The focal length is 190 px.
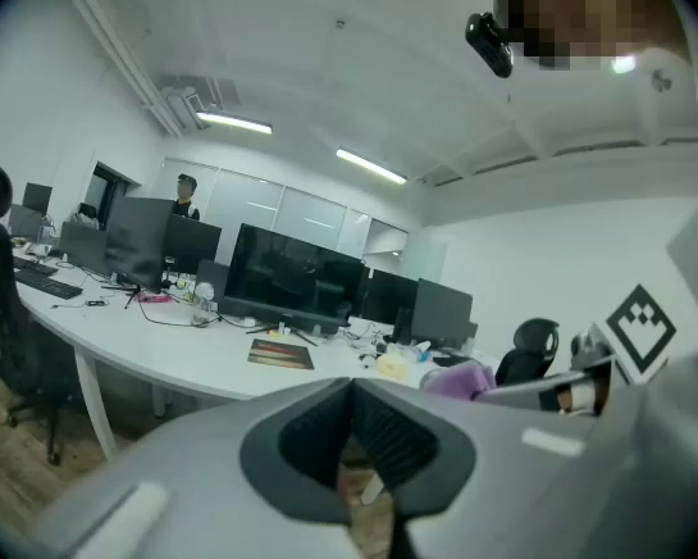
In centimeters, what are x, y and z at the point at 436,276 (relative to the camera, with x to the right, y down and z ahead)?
(159.0, -6.2, 336.0)

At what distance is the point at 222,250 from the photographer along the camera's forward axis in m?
2.944

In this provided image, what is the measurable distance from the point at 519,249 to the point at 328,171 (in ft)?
11.269

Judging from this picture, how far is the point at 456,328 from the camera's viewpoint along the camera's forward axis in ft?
4.318

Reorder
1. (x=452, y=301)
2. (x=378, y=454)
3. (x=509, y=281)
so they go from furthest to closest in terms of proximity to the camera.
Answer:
(x=509, y=281) → (x=452, y=301) → (x=378, y=454)

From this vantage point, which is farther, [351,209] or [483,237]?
[351,209]

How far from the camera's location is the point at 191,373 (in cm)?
41.1

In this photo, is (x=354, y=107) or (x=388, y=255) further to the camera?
(x=388, y=255)

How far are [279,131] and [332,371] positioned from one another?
161.12 inches

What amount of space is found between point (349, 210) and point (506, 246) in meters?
2.754

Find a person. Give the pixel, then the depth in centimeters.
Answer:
(186, 192), 147.0 centimeters

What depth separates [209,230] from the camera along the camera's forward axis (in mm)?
1191

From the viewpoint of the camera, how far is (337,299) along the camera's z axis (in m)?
0.978

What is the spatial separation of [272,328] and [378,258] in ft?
10.825

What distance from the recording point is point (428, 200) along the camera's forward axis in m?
4.158

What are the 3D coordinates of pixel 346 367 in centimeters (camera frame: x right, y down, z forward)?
(-1.0, 36.3, 75.3)

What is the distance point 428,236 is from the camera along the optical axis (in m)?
3.796

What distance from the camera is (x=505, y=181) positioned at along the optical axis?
8.436 feet
